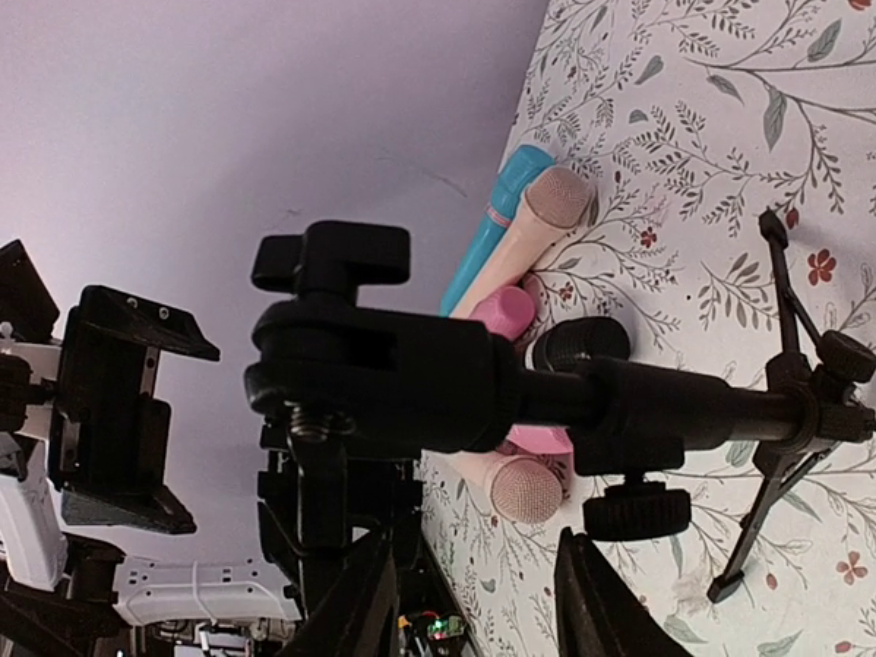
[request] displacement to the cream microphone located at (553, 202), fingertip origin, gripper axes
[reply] In gripper coordinates, the offset from the fingertips to the cream microphone located at (553, 202) is 6.1 cm right, 0.3 cm up and 28.9 cm forward.
